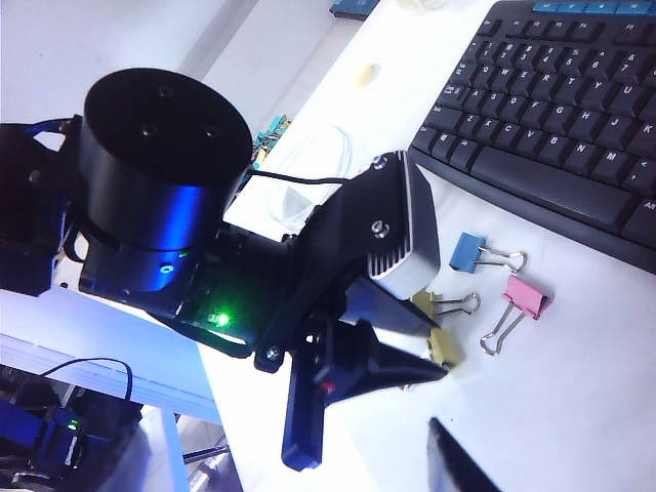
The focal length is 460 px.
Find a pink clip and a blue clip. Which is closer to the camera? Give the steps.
Pink clip: pixel (520, 296), depth ≈ 27.9 cm
Blue clip: pixel (469, 246), depth ≈ 32.0 cm
Comparison: 27.9 < 32.0
Closer to the camera: pink clip
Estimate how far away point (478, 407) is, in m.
0.273
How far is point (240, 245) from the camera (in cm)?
23.1
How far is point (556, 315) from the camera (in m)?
0.266
